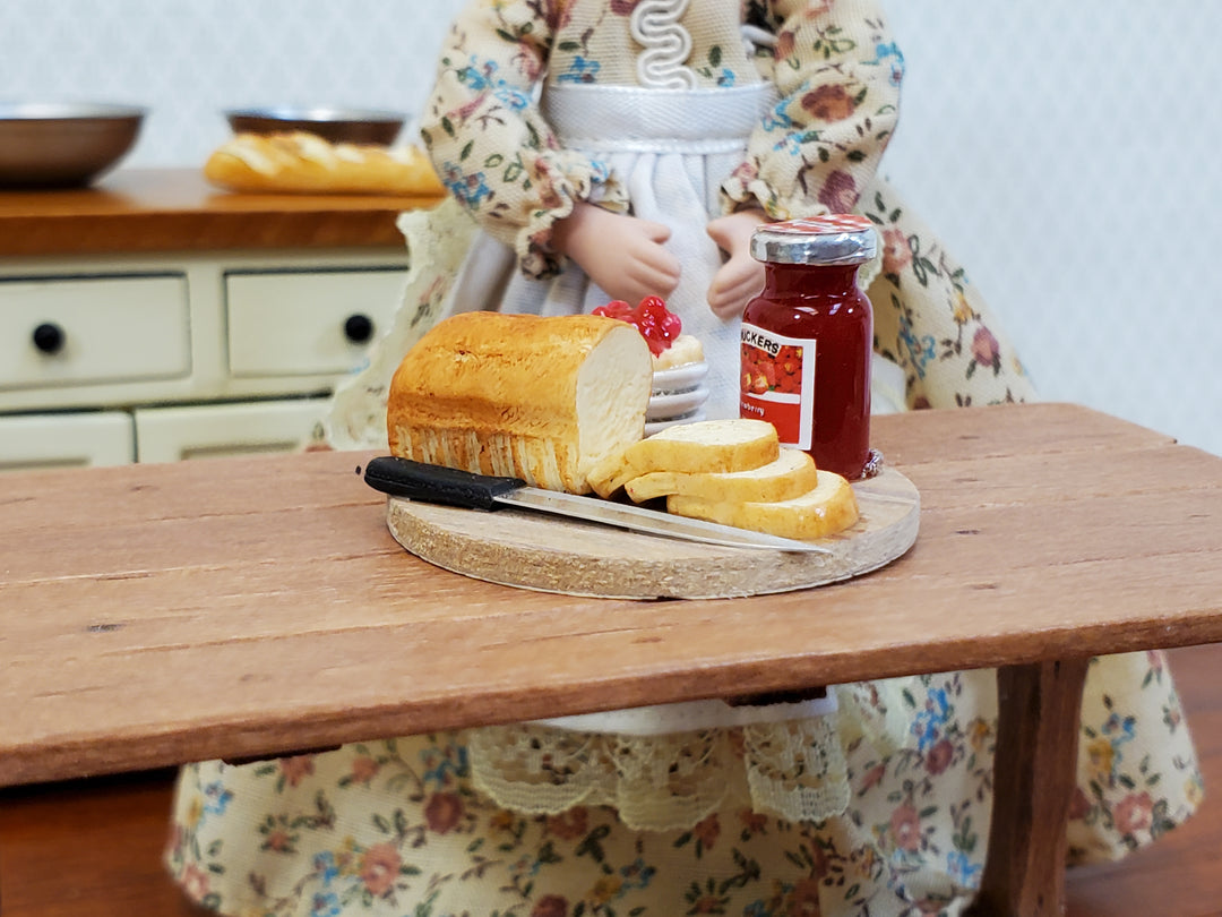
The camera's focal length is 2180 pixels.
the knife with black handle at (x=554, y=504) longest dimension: 3 cm
